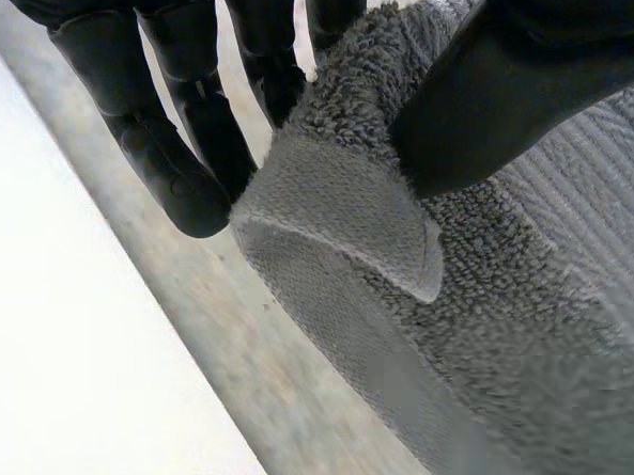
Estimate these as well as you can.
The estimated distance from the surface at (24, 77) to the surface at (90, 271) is 37.1 cm.
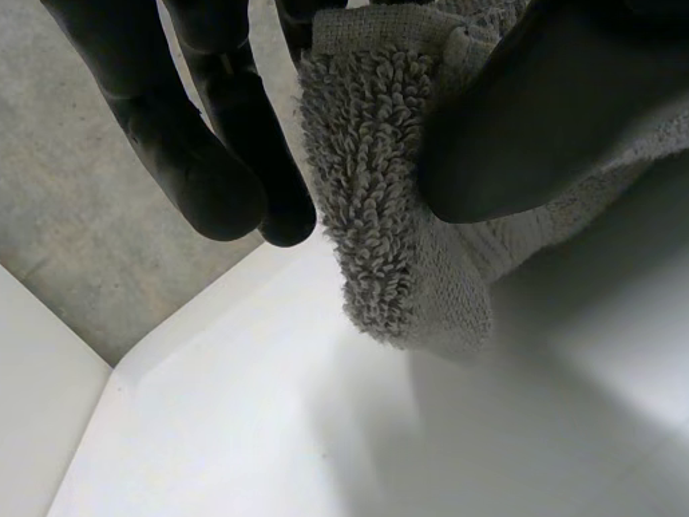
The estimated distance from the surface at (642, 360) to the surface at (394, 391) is 10.1 cm.
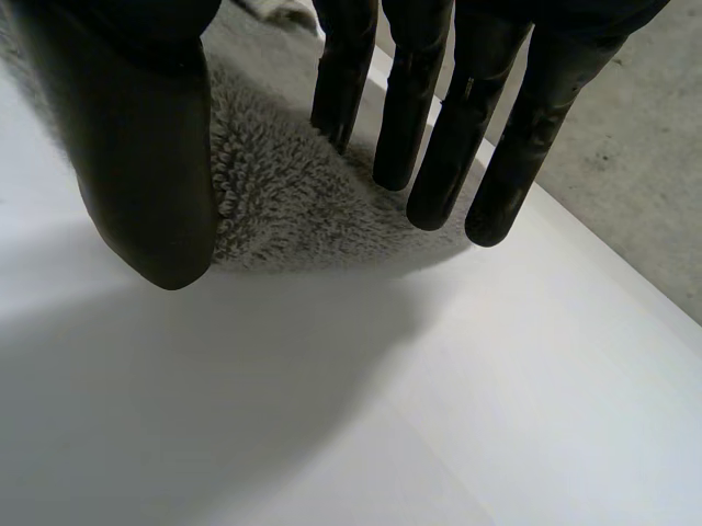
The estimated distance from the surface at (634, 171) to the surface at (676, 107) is 8.0 cm.
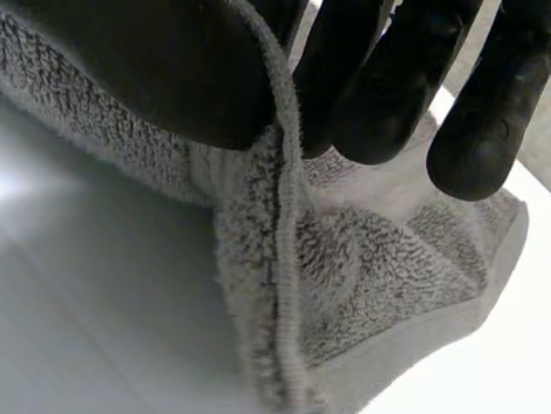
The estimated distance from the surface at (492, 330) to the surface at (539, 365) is 3.4 cm.
